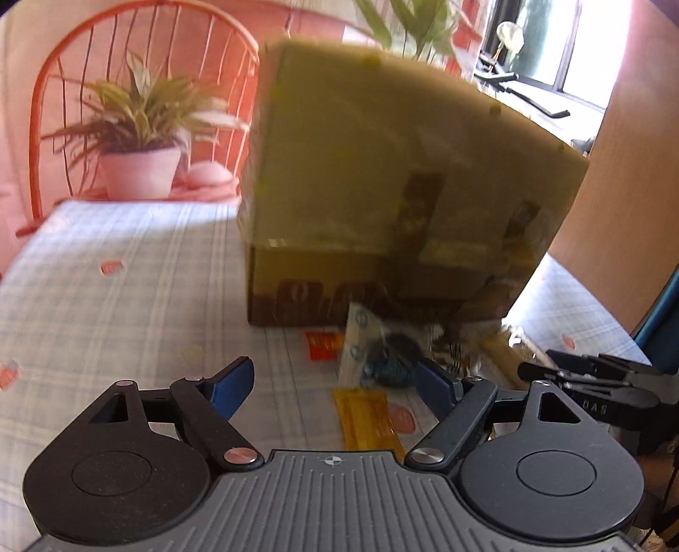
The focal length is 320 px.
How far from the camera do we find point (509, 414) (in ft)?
0.284

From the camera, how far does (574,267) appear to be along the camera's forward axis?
1.827ft

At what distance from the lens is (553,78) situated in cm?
110.2

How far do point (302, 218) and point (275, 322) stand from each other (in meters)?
0.096

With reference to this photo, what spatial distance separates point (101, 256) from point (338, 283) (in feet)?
0.860

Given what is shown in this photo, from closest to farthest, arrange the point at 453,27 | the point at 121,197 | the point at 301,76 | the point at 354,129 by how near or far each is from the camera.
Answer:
the point at 301,76 < the point at 354,129 < the point at 121,197 < the point at 453,27

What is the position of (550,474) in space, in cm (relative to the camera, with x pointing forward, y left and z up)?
(4.6, -4.4, -3.9)

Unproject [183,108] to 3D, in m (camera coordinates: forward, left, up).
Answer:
(0.392, 0.233, 0.275)

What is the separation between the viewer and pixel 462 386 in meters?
0.101

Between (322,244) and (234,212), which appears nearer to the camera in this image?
(322,244)

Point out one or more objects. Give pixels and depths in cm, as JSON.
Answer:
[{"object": "yellow sachet", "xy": [368, 421], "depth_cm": 21.1}, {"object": "tablecloth", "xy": [127, 263], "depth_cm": 28.0}]

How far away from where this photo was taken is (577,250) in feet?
1.794

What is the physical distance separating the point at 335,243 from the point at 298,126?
84 mm

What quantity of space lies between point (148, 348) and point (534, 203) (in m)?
0.340

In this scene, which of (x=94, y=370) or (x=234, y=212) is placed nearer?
(x=94, y=370)

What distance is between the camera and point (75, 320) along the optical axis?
20.8 centimetres

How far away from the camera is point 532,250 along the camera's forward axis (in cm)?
27.1

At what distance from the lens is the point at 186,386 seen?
3.54 inches
